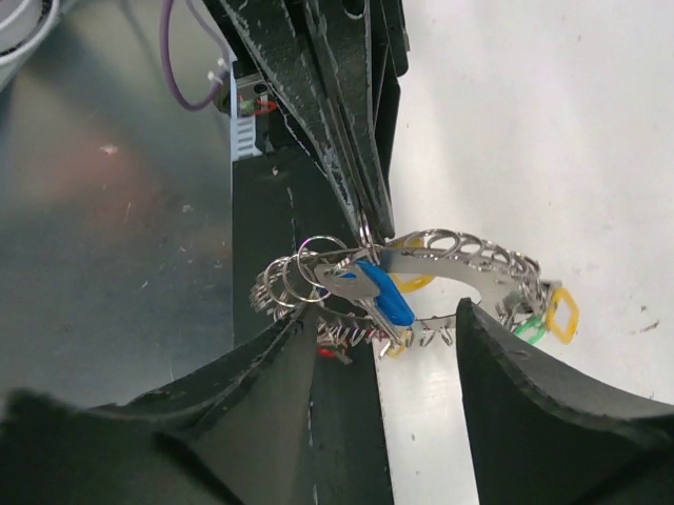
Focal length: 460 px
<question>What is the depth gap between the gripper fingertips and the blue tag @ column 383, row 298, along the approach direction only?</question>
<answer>15 mm</answer>
